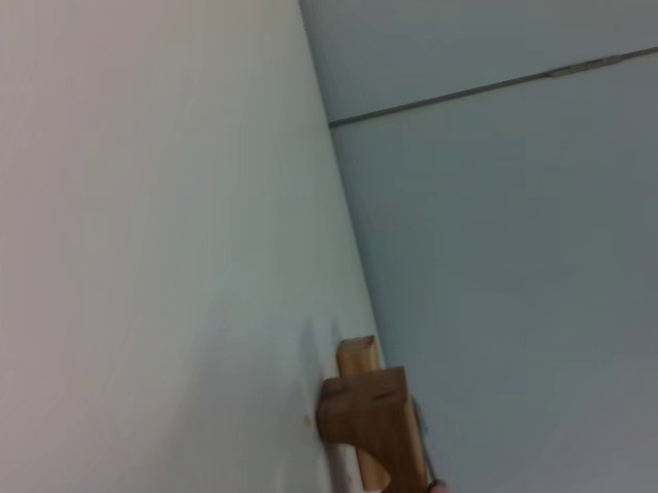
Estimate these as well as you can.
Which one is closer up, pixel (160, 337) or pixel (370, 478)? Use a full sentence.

Of pixel (160, 337) and pixel (370, 478), nearest the camera position is pixel (160, 337).

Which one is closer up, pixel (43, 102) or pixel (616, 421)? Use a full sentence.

Of pixel (43, 102) and pixel (616, 421), nearest the camera position is pixel (43, 102).

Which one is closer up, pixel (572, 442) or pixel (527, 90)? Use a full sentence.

Of pixel (572, 442) and pixel (527, 90), nearest the camera position is pixel (527, 90).

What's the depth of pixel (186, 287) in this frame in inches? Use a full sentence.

From where the picture was taken, pixel (186, 287) is about 4.5 inches away.

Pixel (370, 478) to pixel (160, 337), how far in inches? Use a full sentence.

Taking depth into account, pixel (370, 478) and pixel (160, 337) are 7.2 inches apart.

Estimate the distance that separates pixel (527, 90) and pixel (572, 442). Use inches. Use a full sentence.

A straight line from pixel (527, 90) to pixel (572, 442) would be 12.0 inches long.

